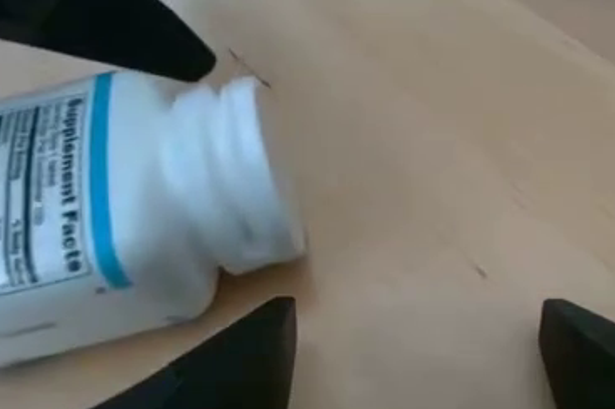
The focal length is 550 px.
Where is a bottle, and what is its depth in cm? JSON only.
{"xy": [54, 209], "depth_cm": 9.5}
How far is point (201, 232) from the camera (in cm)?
9.9
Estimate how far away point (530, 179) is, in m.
0.13
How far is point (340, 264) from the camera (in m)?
0.13
